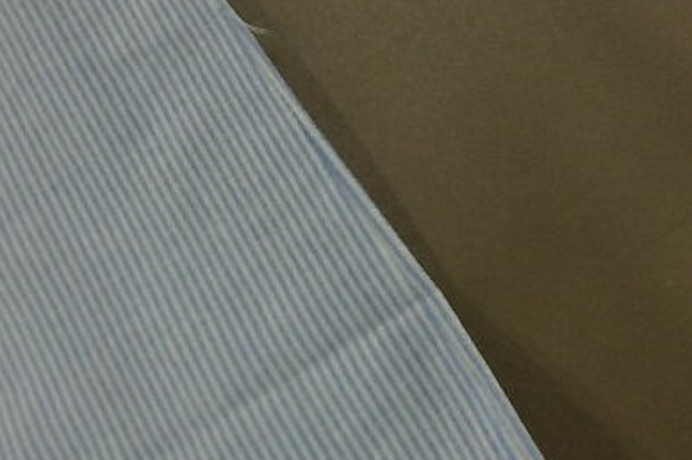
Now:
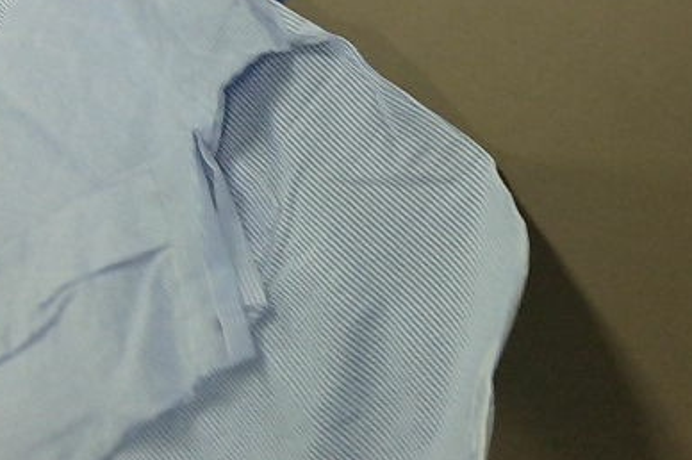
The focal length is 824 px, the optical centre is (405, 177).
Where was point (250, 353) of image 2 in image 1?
out of view
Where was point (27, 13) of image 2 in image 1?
out of view
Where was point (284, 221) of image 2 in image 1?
out of view
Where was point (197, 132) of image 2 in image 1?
out of view
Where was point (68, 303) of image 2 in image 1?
out of view
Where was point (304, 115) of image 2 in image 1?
out of view
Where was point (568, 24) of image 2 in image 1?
out of view
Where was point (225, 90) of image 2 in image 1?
out of view
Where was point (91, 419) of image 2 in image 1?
out of view
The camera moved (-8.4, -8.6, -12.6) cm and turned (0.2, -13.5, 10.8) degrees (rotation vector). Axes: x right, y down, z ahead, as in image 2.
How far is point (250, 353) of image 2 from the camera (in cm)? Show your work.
Same point in image 1: out of view, so can't triangulate
Depth by eye ≈ 39.8 cm
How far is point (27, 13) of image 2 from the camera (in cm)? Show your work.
Same point in image 1: out of view, so can't triangulate
Depth by eye ≈ 50.5 cm
